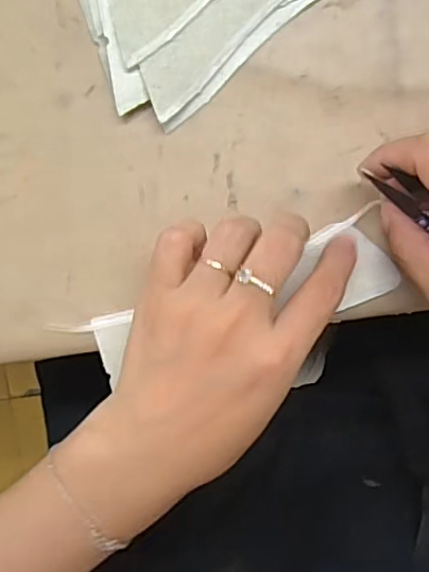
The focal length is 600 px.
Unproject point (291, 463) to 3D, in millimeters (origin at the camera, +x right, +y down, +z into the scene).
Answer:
(51, 115, 398)

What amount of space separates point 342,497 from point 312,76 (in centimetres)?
24.9

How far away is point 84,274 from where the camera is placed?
12.19 inches

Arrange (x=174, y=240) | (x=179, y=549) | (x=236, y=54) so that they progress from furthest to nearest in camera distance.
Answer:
1. (x=179, y=549)
2. (x=236, y=54)
3. (x=174, y=240)

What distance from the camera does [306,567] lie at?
35.3 centimetres

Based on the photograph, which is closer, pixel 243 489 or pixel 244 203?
pixel 244 203

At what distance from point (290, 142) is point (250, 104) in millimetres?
28

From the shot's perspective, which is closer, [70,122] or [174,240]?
[174,240]

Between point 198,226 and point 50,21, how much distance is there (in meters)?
0.130

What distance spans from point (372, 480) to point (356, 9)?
0.272 meters

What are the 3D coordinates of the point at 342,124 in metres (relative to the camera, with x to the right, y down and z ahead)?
(0.064, -0.080, 0.293)

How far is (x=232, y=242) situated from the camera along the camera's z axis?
25.3 centimetres

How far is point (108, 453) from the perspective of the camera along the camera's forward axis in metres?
0.260

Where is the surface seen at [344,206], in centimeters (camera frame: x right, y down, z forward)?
(6.5, -4.0, 29.6)

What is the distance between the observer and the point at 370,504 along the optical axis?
365mm

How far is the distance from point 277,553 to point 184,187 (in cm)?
22.2

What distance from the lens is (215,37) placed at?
11.15 inches

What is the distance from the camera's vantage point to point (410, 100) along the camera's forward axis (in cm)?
28.6

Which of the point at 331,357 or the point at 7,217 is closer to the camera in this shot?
the point at 7,217

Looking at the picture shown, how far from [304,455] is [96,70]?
0.885 feet

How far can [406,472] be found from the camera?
373mm

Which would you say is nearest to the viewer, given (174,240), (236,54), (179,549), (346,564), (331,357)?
(174,240)

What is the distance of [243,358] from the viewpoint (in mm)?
242
